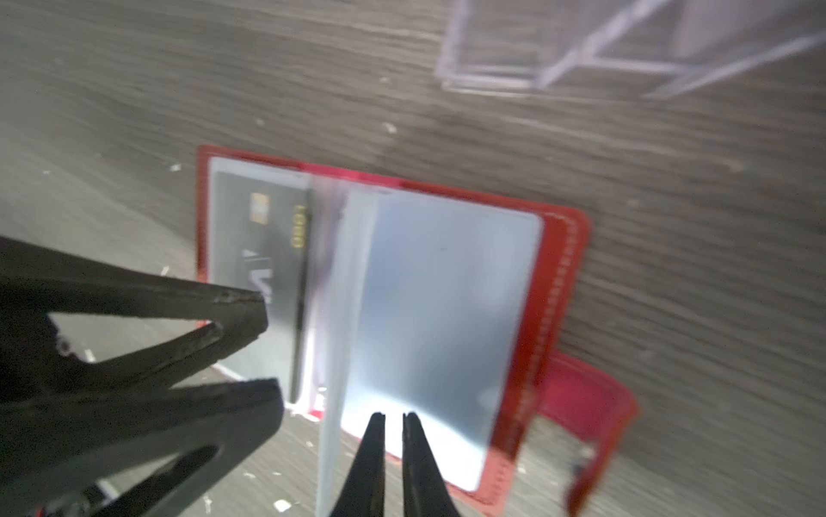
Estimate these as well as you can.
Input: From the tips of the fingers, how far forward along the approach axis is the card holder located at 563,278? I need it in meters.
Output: 0.014 m
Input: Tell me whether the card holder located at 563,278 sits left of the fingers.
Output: no
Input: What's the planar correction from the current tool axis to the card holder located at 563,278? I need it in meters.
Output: 0.052 m right / 0.044 m up
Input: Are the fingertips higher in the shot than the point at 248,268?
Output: no
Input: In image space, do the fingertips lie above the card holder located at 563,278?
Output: no
